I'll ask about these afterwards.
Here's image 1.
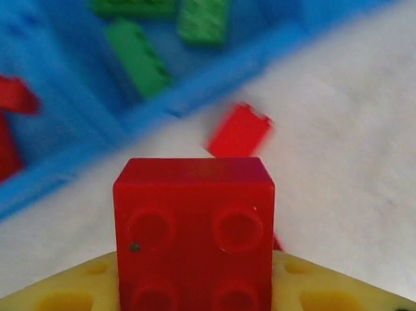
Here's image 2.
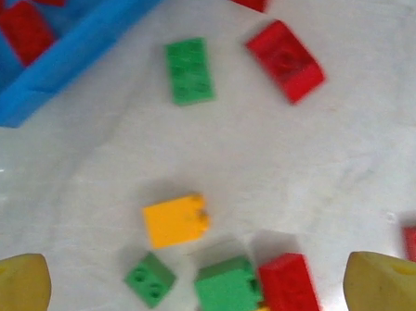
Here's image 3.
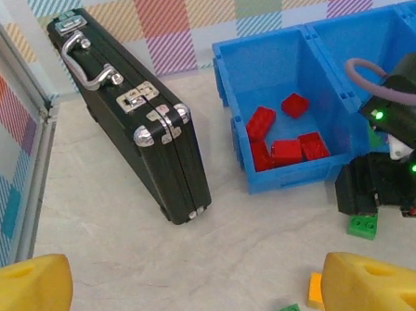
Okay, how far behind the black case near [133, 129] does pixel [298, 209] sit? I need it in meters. 0.156 meters.
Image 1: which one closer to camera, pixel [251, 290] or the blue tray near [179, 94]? Pixel [251, 290].
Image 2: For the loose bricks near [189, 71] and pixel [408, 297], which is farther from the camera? The loose bricks near [189, 71].
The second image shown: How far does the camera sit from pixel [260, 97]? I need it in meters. 0.292 meters.
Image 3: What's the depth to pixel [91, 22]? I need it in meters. 0.486 meters.
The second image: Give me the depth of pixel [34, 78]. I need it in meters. 0.255 meters.
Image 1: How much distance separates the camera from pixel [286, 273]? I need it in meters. 0.079 meters.
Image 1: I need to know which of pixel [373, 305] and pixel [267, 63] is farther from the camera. Pixel [267, 63].
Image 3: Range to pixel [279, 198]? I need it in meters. 0.532 meters.
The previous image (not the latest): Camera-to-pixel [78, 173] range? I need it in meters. 0.309 meters.
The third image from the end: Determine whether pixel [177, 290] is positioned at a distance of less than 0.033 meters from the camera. No.
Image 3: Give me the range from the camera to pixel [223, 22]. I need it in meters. 0.677 meters.
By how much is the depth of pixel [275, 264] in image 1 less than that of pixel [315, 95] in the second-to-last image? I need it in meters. 0.203 meters.
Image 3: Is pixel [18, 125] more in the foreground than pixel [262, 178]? No.
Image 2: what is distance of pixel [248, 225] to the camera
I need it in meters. 0.293 meters.
